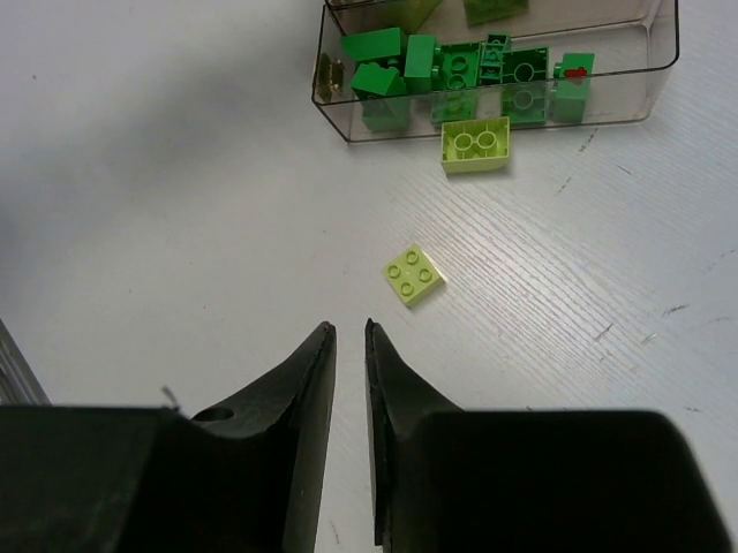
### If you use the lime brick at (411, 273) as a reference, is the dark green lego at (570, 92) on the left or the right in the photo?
right

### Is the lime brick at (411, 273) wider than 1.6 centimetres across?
yes

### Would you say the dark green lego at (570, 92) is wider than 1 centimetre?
yes

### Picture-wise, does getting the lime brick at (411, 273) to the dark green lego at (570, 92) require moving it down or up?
up

